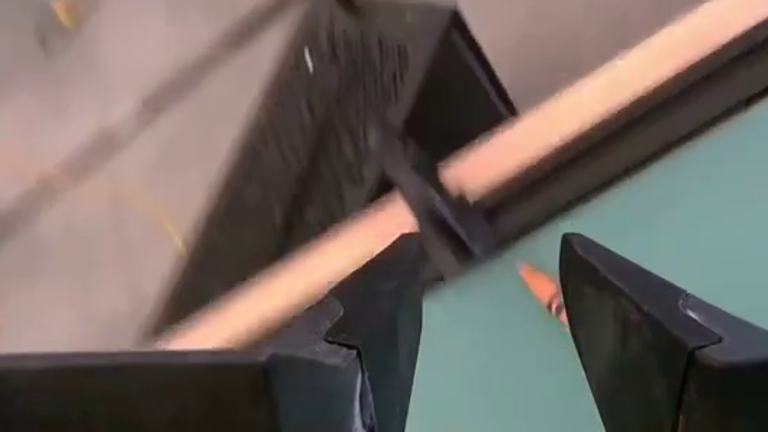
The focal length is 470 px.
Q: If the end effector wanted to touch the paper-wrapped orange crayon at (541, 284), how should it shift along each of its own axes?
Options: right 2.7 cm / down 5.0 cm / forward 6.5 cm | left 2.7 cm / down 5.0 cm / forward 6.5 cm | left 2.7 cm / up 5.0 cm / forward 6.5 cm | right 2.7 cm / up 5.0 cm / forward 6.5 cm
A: right 2.7 cm / down 5.0 cm / forward 6.5 cm
